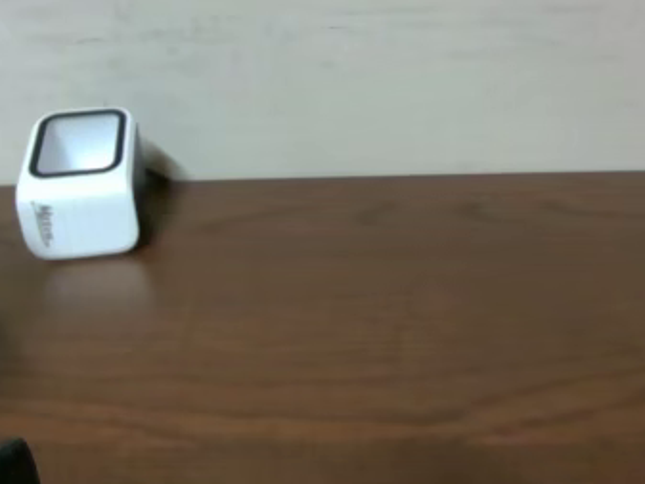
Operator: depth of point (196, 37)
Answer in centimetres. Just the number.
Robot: 56.0
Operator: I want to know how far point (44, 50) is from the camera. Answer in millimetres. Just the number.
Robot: 574
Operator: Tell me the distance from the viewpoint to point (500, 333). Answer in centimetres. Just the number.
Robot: 38.7
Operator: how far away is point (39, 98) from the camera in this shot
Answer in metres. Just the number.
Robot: 0.596
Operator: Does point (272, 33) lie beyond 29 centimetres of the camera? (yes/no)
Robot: Yes
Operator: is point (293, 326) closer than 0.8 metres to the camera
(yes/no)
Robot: Yes
